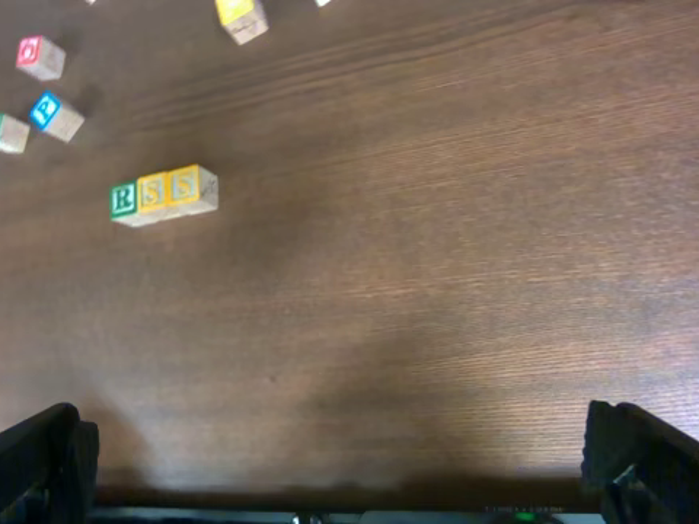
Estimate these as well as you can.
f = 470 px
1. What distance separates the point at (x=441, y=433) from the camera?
~0.325 metres.
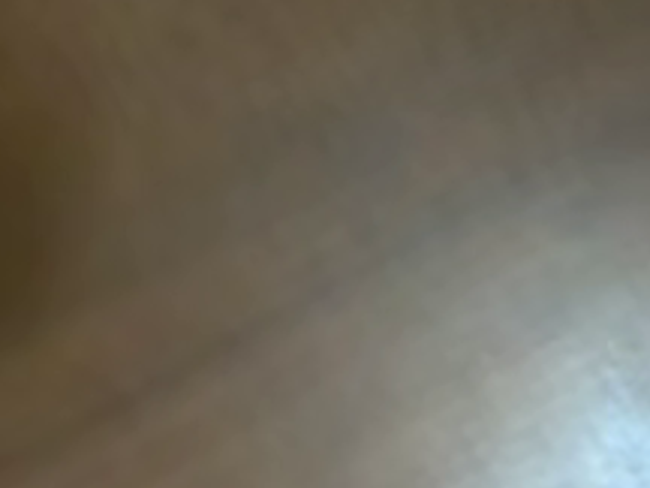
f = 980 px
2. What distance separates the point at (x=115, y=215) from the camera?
~0.163 metres.
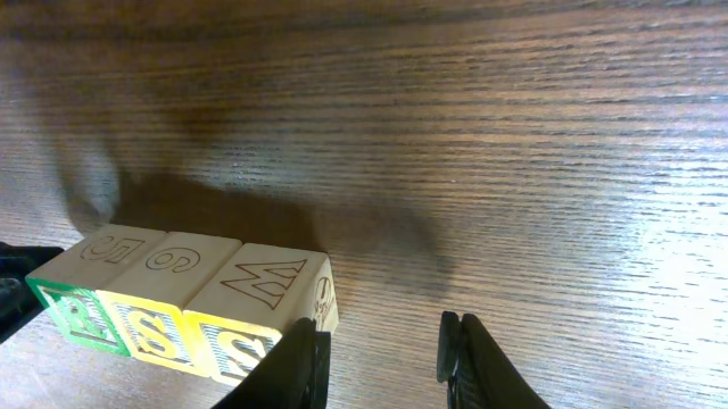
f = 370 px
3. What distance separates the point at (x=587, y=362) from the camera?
~0.103 metres.
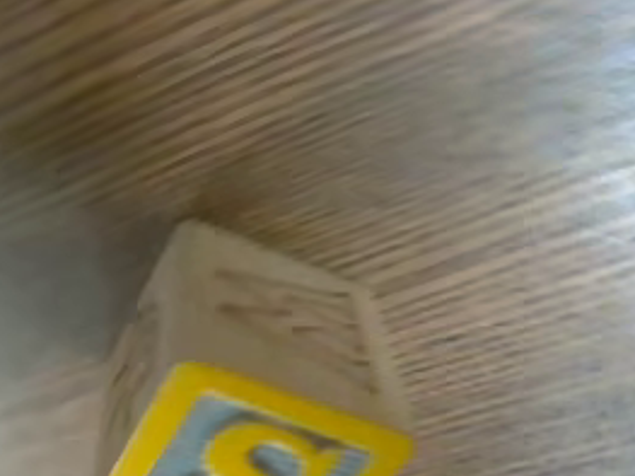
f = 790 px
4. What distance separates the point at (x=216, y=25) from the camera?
~0.095 metres.
